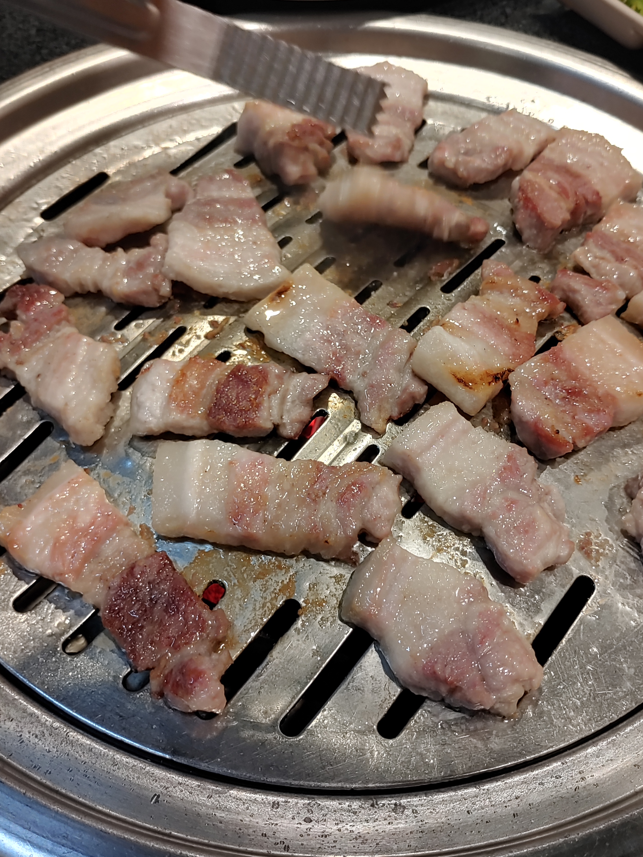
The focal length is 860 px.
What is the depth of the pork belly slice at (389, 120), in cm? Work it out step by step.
Edges: (386, 60), (386, 162)
Actual span ~ 4.1 cm
Apparent span = 162 - 60 = 102 px
Distance = focal length * actual span / apparent span = 860 * 4.1 / 102 = 34.6 cm
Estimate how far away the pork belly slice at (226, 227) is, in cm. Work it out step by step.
Edges: (231, 169), (231, 298)
Actual span ~ 4.6 cm
Apparent span = 298 - 169 = 129 px
Distance = focal length * actual span / apparent span = 860 * 4.6 / 129 = 30.7 cm
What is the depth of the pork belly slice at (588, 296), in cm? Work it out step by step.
Edges: (565, 268), (610, 315)
Actual span ~ 2.2 cm
Apparent span = sqrt((610 - 565)**2 + (315 - 268)**2) = 65 px
Distance = focal length * actual span / apparent span = 860 * 2.2 / 65 = 29.1 cm
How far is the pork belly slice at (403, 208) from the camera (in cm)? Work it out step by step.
Edges: (321, 195), (489, 226)
Actual span ~ 6.3 cm
Apparent span = sqrt((489 - 321)**2 + (226 - 195)**2) = 171 px
Distance = focal length * actual span / apparent span = 860 * 6.3 / 171 = 31.7 cm
